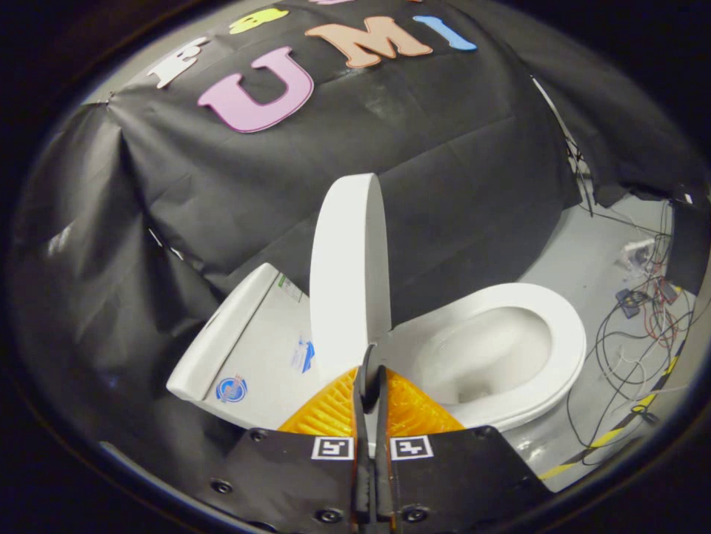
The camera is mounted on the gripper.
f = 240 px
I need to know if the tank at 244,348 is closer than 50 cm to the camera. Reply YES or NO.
YES
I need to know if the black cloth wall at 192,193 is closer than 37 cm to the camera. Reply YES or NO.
NO
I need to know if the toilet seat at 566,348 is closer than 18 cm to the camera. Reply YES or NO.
NO
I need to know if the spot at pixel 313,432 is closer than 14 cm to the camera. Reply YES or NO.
YES
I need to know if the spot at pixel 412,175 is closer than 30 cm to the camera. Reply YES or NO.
NO
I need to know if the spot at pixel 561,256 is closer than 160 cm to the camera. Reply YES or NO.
YES
